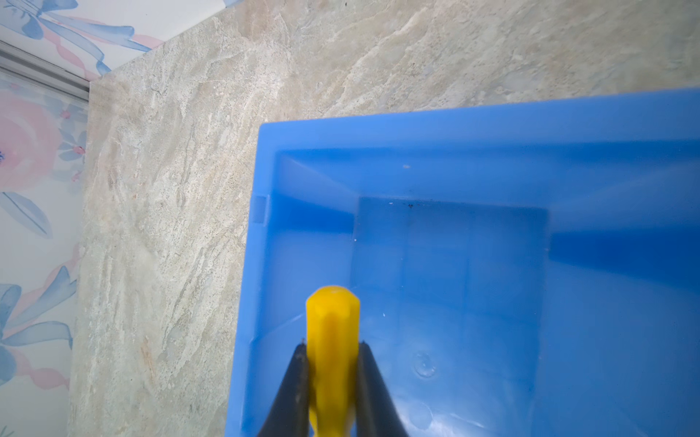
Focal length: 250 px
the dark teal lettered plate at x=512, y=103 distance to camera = Not found.
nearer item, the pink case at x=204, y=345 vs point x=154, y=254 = No pink case in this image.
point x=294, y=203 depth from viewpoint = 0.129 meters.
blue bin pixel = x=454, y=128
